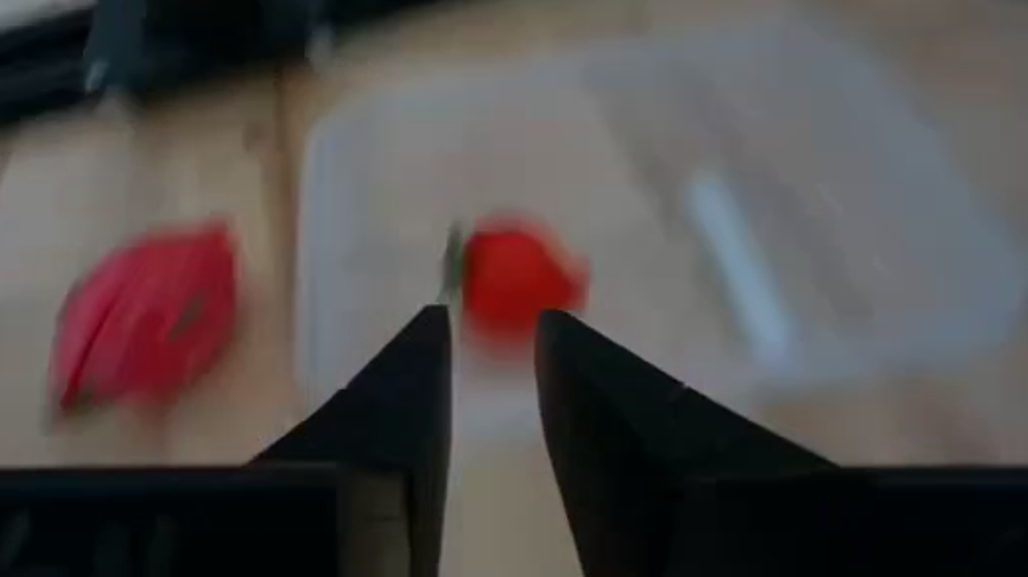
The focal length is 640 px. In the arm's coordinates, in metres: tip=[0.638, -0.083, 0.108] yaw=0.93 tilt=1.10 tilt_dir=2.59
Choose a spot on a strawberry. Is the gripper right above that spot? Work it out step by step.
Strawberry: pixel (147, 311)
Spot straight below the gripper: (534, 524)
Offset right in the picture ≈ -0.111 m
Offset up in the picture ≈ 0.057 m
Picture right, in the arm's axes = (cos(yaw), sin(yaw)) = (cos(0.93), sin(0.93)) = (0.598, 0.802)
Picture up, in the arm's axes = (-sin(yaw), cos(yaw)) = (-0.802, 0.598)
Move = offset right * picture right + offset up * picture up = -0.111 * (0.598, 0.802) + 0.057 * (-0.802, 0.598) = (-0.112, -0.055) m
New position = tip + move = (0.638, -0.083) + (-0.112, -0.055) = (0.526, -0.138) m
Length of the move = sqrt((-0.112)^2 + (-0.055)^2) = 0.125 m
Lined up (within 0.02 m)? 0.125 >= 0.02, so no
